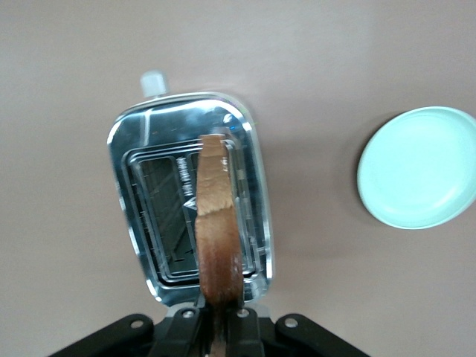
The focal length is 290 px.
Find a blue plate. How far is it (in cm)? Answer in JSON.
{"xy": [417, 170], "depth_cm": 46.6}
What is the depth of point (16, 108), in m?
0.461
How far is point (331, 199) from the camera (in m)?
0.491
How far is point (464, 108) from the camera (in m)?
0.439
